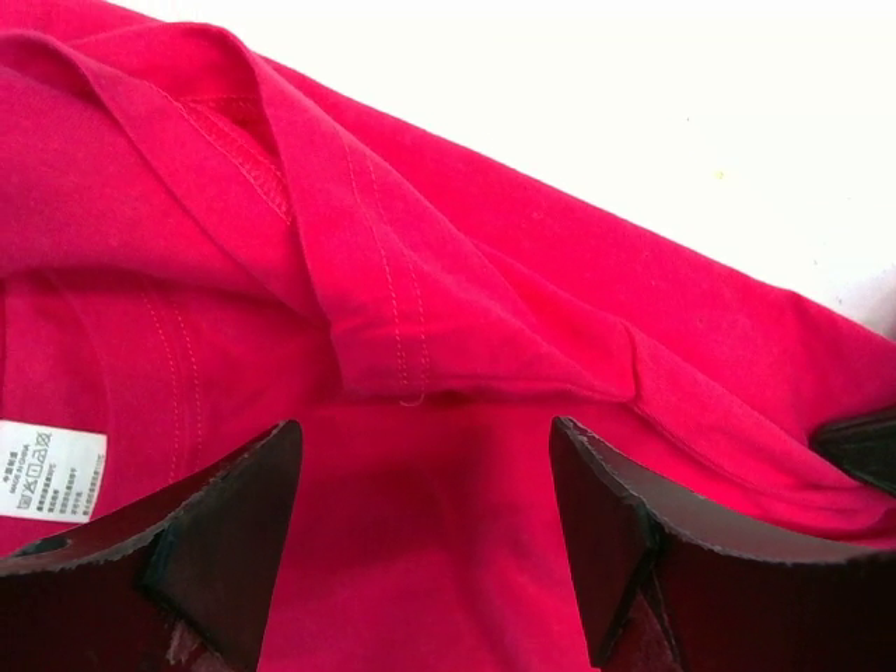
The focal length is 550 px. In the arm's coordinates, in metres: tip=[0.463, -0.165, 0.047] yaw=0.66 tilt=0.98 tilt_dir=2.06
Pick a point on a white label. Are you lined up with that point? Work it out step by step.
White label: pixel (49, 469)
Where the gripper would land if lowered straight down: (409, 426)
Gap right in the image ≈ -0.101 m
Gap up in the image ≈ -0.011 m
Image right, in the arm's axes = (cos(yaw), sin(yaw)) = (cos(0.66), sin(0.66)) = (0.790, 0.613)
Image up, in the arm's axes = (-sin(yaw), cos(yaw)) = (-0.613, 0.790)
Move = gap right * image right + gap up * image up = -0.101 * (0.790, 0.613) + (-0.011) * (-0.613, 0.790) = (-0.073, -0.071) m
Goal = tip + move = (0.463, -0.165) + (-0.073, -0.071) = (0.390, -0.236) m
Length of the move = sqrt((-0.073)^2 + (-0.071)^2) = 0.102 m
Lined up (within 0.02 m)? 0.102 >= 0.02, so no
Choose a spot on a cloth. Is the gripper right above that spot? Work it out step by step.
Cloth: pixel (420, 280)
Where the gripper would land if lowered straight down: (409, 426)
Gap right in the image ≈ -0.005 m (as if seen from straight overhead; perspective puts the point's pixel right of the landing spot)
Gap up in the image ≈ 0.038 m
Image right, in the arm's axes = (cos(yaw), sin(yaw)) = (cos(0.66), sin(0.66)) = (0.790, 0.613)
Image up, in the arm's axes = (-sin(yaw), cos(yaw)) = (-0.613, 0.790)
Move = gap right * image right + gap up * image up = -0.005 * (0.790, 0.613) + 0.038 * (-0.613, 0.790) = (-0.027, 0.027) m
Goal = tip + move = (0.463, -0.165) + (-0.027, 0.027) = (0.436, -0.138) m
Length of the move = sqrt((-0.027)^2 + 0.027^2) = 0.038 m
Lined up (within 0.02 m)? 0.038 >= 0.02, so no
